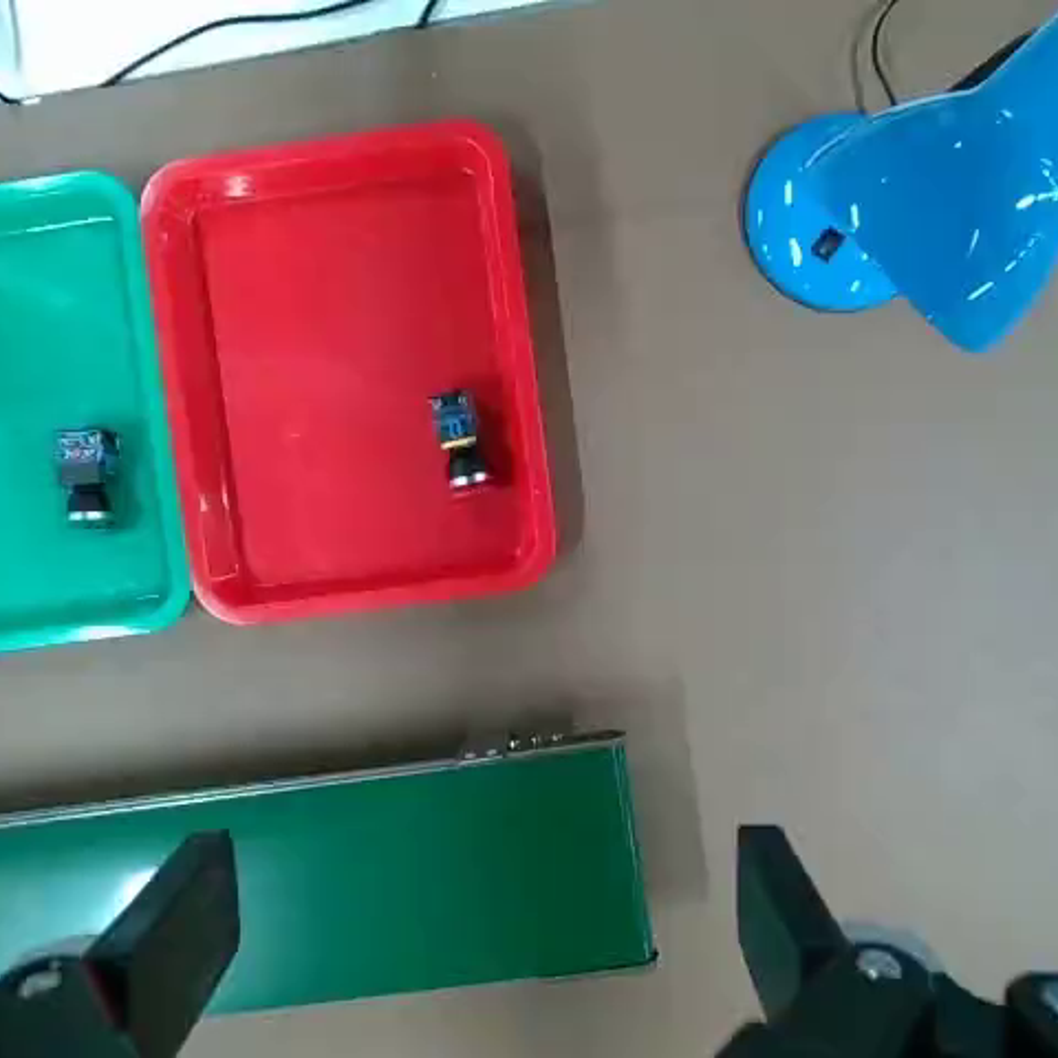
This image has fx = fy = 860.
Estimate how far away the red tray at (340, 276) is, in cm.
60.2
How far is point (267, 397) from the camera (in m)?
0.631
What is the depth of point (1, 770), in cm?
65.0
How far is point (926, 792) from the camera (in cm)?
62.9
